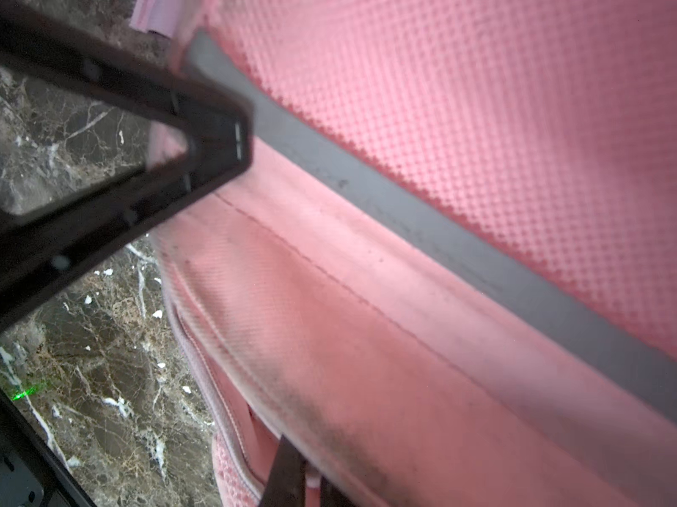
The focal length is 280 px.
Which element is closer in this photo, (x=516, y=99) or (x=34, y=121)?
(x=516, y=99)

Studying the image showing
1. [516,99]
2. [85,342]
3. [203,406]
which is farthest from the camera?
[85,342]

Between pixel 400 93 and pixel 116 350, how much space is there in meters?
0.256

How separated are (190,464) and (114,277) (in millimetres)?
142

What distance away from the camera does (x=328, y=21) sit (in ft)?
0.202

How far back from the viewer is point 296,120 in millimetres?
67

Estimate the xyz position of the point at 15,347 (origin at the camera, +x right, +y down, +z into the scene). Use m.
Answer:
(-0.294, 0.080, 0.225)

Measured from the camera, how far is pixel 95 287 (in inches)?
8.12

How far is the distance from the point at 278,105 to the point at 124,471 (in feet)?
0.931

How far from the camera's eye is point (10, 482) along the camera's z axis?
21.5cm

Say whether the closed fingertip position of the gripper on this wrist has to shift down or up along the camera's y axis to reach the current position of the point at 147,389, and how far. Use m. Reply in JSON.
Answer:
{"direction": "down", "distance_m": 0.043}

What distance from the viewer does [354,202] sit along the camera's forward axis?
67mm

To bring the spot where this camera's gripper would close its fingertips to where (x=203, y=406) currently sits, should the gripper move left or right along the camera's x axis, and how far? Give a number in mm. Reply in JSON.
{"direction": "left", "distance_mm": 85}

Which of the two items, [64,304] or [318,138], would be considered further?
[64,304]

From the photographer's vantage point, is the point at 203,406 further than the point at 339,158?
Yes

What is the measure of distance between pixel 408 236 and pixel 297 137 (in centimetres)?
3.3

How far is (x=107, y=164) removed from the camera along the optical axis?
20.3cm

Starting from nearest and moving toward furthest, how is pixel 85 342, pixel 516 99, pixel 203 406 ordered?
1. pixel 516 99
2. pixel 203 406
3. pixel 85 342

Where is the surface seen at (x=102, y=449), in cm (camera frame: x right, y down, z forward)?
(-19.3, 14.9, 20.7)

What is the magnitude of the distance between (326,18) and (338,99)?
1.5cm

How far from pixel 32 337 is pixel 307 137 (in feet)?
1.045

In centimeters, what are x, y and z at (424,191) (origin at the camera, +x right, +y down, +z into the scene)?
(1.7, -1.2, 6.1)

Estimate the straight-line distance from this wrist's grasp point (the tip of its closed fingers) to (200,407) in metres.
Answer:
0.140

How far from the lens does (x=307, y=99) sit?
6.6cm

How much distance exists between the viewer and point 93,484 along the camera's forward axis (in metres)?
0.209

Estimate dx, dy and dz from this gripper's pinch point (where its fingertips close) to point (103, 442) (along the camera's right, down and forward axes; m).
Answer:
(-0.180, 0.090, 0.115)

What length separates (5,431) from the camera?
0.715ft
